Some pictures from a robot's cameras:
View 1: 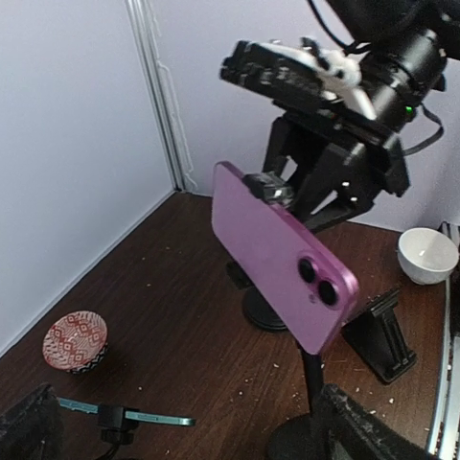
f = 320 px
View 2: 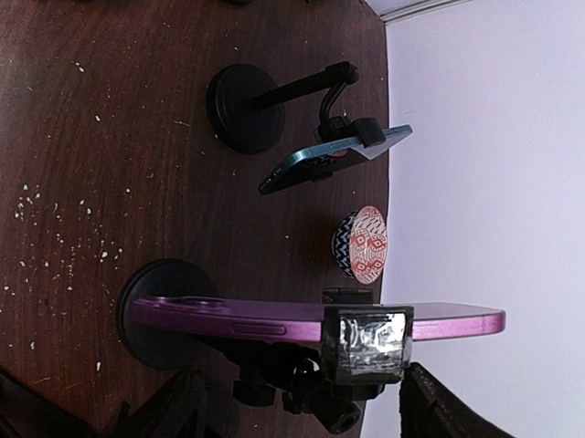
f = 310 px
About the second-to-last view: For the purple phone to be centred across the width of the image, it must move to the left.
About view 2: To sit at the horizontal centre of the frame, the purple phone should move right.
